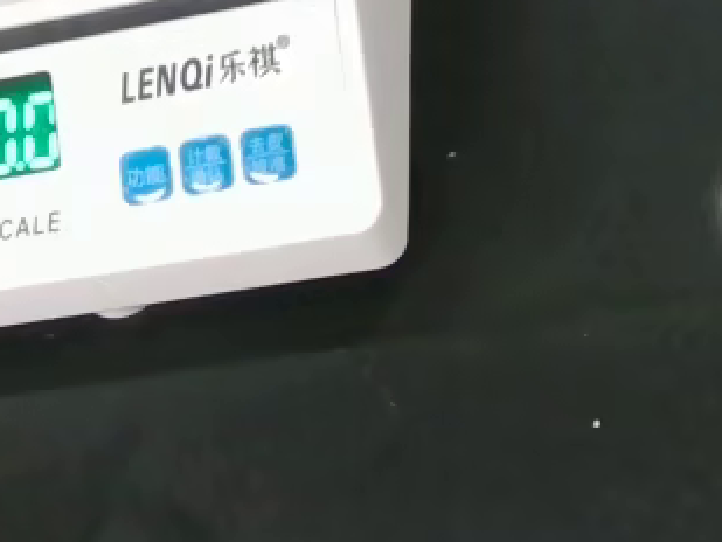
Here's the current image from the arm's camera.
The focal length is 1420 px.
- is pixel column 328, row 433 closer than 77 centimetres to the camera
= yes
- How far is pixel column 594, row 300 from me, looking through this camera (centimeters)?
= 33.0
- How far off is pixel column 36, row 255 from whoever took this picture (centimeters)?
= 36.0
- does pixel column 557, row 365 sit further than 20 centimetres away from the lens
= yes
- What's the z-distance of pixel column 718, row 405 from the camera (centimeters)?
= 30.6
